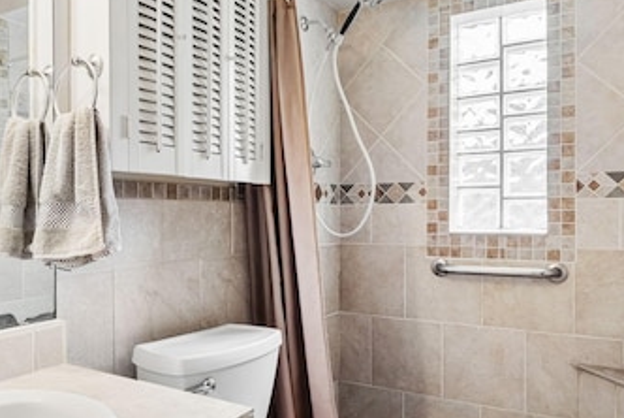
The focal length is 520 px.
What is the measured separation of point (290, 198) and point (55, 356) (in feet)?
2.89

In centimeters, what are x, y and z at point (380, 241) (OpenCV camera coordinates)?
(31, 15, 238)

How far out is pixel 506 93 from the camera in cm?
218

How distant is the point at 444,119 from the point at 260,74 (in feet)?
2.94

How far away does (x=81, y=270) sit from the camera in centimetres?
134

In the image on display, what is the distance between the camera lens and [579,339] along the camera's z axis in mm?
1990

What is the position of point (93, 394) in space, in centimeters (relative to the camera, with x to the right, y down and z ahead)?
(-44, 37, 102)

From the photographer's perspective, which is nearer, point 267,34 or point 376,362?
point 267,34

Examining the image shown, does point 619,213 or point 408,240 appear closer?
point 619,213

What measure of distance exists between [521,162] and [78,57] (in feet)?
5.53

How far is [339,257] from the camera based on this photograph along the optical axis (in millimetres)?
2470

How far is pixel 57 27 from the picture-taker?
1246 millimetres

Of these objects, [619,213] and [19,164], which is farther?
[619,213]

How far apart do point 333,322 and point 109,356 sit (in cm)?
120

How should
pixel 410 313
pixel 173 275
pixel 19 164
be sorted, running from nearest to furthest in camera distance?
pixel 19 164 → pixel 173 275 → pixel 410 313

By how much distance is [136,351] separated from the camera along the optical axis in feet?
4.60

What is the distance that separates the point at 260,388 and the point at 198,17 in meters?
1.09

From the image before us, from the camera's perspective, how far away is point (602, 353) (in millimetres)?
1955

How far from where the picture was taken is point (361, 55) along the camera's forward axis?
7.97 feet

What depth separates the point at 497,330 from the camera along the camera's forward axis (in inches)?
83.6

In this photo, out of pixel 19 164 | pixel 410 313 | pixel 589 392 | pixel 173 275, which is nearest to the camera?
pixel 19 164

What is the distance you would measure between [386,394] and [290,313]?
31.0 inches

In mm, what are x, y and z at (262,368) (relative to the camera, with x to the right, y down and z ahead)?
(-153, 482, 1559)
